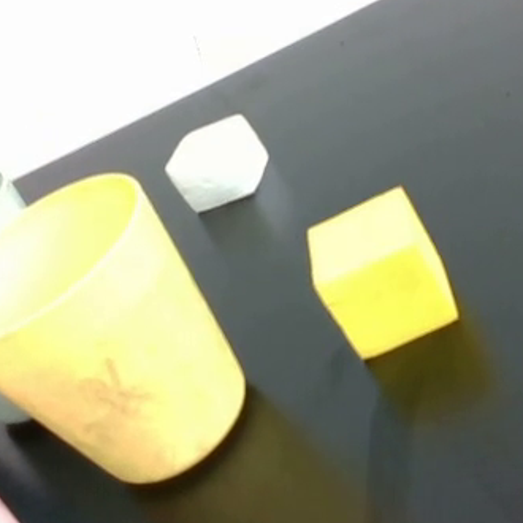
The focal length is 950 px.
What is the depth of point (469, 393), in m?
0.286
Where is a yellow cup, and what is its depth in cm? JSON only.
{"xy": [80, 313], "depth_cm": 28.6}
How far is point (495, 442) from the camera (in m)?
0.267
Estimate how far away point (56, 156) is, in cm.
65.5
